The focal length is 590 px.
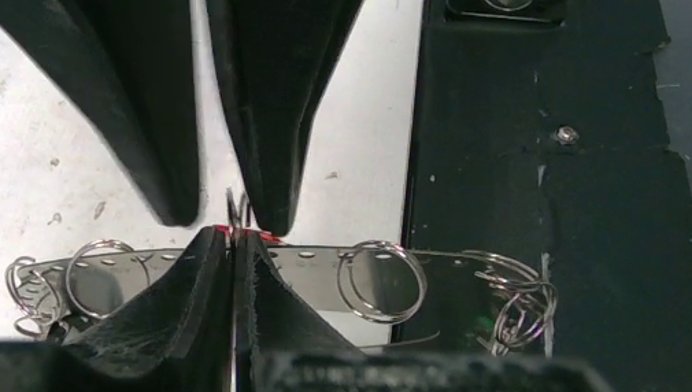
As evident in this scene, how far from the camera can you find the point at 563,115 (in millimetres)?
343

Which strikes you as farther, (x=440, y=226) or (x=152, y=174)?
(x=440, y=226)

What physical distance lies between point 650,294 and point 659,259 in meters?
0.019

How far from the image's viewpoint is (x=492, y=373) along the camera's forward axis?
34 mm

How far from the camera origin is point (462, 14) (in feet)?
1.232

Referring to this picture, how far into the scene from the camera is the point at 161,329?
8.0 cm

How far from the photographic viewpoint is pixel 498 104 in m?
0.345

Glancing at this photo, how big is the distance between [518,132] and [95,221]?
0.760 feet

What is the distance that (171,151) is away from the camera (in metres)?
0.124

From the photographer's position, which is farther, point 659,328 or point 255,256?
point 659,328

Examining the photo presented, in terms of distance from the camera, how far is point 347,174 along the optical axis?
0.319 metres

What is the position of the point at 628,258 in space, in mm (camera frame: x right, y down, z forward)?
(130, 29, 301)

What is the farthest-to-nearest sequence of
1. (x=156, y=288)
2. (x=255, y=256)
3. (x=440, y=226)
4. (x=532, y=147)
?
(x=532, y=147) → (x=440, y=226) → (x=255, y=256) → (x=156, y=288)

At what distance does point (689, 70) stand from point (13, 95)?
398 millimetres

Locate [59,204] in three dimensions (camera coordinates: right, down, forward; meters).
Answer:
(-0.155, 0.005, 0.301)

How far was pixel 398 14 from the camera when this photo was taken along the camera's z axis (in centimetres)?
38.3

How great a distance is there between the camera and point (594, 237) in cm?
30.5

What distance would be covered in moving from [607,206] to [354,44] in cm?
16.6

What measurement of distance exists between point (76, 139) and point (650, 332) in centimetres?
30.4

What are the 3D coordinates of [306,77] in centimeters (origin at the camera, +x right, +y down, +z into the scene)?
(-0.7, -1.9, 9.7)

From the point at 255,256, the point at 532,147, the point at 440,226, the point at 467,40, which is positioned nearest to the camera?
the point at 255,256

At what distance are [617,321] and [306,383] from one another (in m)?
0.283

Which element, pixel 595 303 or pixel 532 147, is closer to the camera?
pixel 595 303
